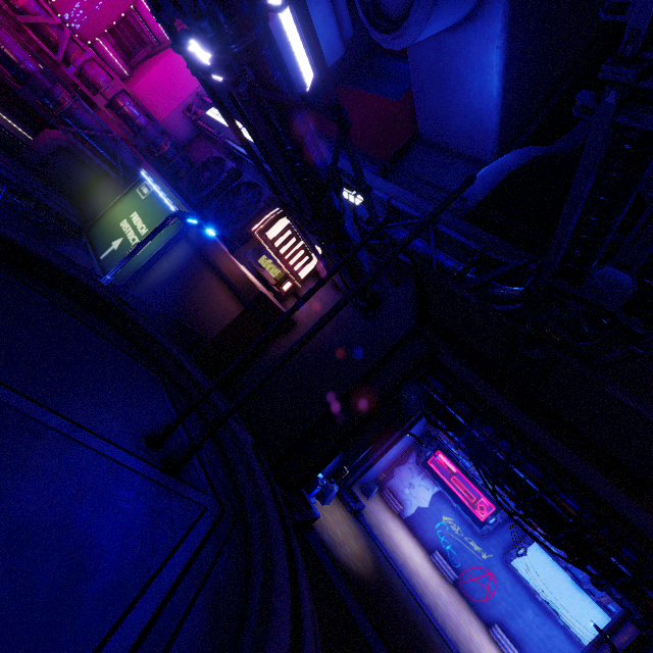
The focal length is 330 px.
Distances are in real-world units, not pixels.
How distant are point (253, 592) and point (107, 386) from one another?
61.5 inches

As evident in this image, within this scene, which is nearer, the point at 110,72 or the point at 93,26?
the point at 110,72

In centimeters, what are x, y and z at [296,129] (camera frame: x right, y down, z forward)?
(-71, -464, 767)

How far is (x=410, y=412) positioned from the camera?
20.7m

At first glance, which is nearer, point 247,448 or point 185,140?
point 247,448

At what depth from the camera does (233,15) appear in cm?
577

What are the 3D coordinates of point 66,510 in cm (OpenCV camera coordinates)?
(-109, 77, 137)

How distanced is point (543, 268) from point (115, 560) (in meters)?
8.35

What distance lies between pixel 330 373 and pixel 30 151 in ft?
84.0

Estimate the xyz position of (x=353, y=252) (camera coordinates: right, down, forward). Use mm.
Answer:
(178, -488, 2154)

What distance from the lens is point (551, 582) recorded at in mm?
23625

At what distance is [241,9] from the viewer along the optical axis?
577cm

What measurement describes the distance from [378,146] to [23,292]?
102ft

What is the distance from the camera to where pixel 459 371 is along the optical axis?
14.0 meters

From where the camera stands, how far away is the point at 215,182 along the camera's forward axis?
23719mm

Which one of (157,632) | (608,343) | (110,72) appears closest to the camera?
(157,632)

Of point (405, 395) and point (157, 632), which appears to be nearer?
point (157, 632)

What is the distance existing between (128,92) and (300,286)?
1842 cm

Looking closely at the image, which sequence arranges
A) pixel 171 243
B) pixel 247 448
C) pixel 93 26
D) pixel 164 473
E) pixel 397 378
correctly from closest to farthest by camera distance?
pixel 164 473 → pixel 247 448 → pixel 397 378 → pixel 171 243 → pixel 93 26

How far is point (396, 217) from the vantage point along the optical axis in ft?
51.1

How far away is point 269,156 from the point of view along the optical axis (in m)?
8.79

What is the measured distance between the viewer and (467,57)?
1925 centimetres

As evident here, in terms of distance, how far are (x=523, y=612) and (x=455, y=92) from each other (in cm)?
3733
